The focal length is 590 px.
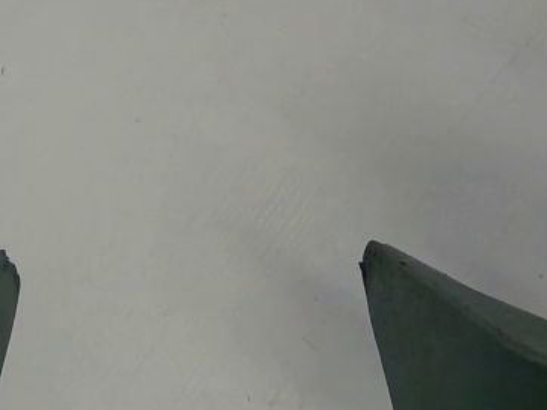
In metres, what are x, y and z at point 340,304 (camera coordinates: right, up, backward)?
(0.032, -0.049, -0.300)

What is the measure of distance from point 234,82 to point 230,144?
38mm

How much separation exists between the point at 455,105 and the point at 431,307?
0.209 m

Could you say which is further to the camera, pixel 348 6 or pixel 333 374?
pixel 348 6

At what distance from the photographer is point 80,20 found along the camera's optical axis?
1.308 ft

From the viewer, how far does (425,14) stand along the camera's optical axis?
1.037 feet

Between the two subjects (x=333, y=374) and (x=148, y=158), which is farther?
(x=148, y=158)

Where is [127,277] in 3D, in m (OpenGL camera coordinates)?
(-0.087, -0.043, -0.345)

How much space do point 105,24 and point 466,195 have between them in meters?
0.257

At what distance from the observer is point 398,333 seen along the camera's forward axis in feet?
0.432

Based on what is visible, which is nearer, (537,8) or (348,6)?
(537,8)

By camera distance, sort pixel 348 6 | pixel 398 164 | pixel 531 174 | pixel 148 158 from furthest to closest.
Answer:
pixel 148 158, pixel 348 6, pixel 398 164, pixel 531 174

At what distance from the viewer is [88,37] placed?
1.291ft

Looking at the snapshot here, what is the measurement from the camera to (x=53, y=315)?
35.8 cm

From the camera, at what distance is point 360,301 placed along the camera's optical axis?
11.73 inches

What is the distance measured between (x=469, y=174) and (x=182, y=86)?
0.172 m

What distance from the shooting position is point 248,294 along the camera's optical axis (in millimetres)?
318

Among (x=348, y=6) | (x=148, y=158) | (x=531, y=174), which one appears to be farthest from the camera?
(x=148, y=158)

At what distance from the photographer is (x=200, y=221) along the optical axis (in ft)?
1.102

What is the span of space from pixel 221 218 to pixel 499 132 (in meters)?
0.147

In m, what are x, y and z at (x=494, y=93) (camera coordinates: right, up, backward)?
(0.105, 0.054, -0.297)

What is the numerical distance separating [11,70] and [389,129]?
27.9 cm

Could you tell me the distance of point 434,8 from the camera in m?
0.315
